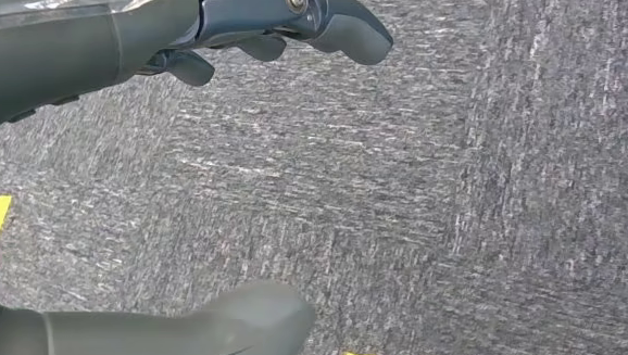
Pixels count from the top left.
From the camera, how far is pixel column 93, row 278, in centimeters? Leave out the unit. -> 51.2
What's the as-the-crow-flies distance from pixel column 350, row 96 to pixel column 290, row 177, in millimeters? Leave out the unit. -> 113
